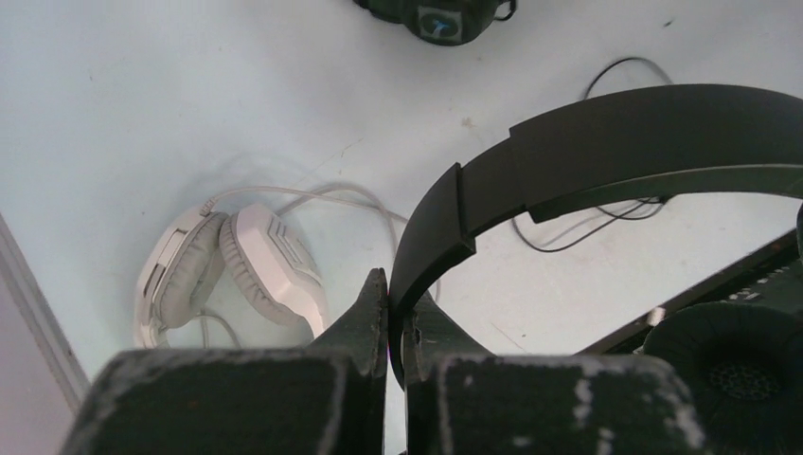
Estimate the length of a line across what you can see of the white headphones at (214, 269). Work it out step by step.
Physical size ≈ 14.8 cm
Opposite edges: (140, 275), (314, 263)
Apparent size = √((314 - 140)² + (275 - 263)²) = 174 px
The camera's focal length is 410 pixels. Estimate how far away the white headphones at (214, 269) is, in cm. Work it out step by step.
Depth = focal length · physical size / apparent size = 410 · 14.8 / 174 = 34.9 cm
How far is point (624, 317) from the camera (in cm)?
42.4
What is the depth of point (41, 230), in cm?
45.2
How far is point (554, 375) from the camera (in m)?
0.033
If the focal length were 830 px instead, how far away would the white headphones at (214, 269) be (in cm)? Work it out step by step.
Depth = focal length · physical size / apparent size = 830 · 14.8 / 174 = 70.6 cm
